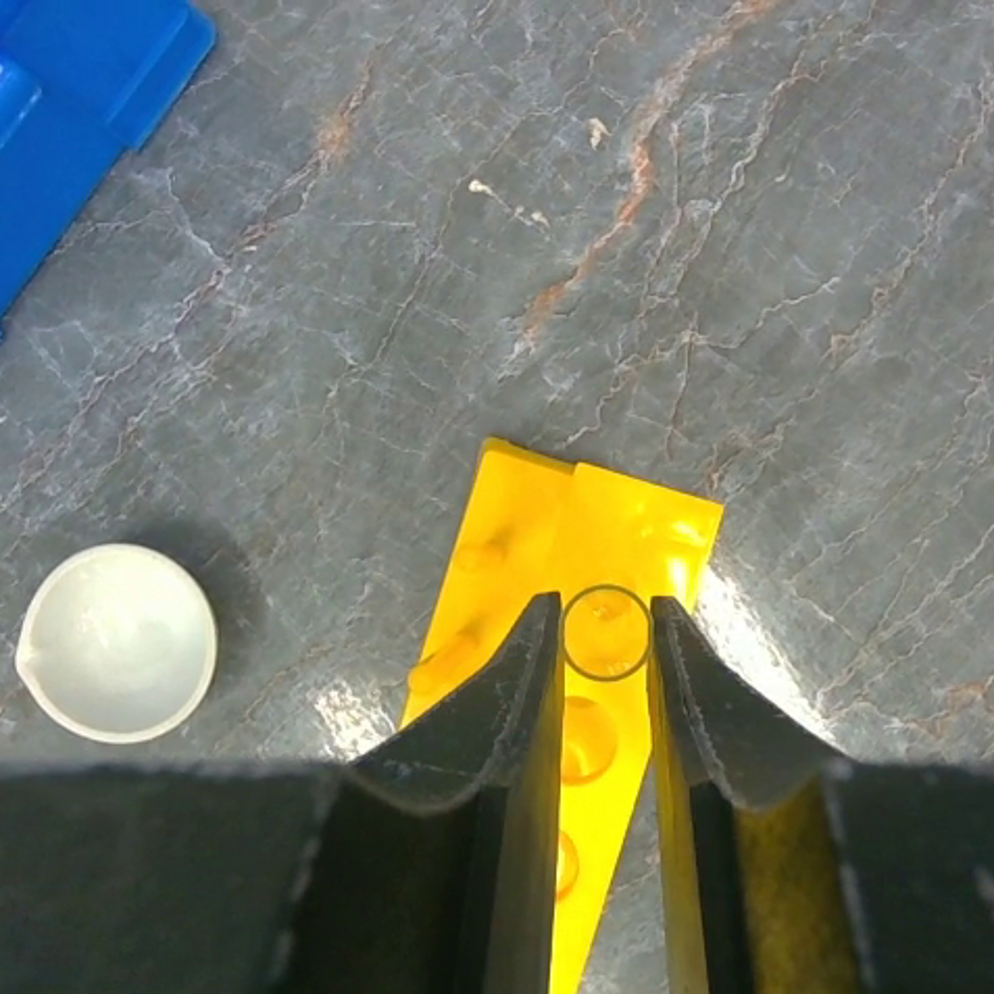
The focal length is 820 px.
Q1. For my lab report, what is the width of the small white domed dish at (115, 651), in centimeters?
A1. 6.5

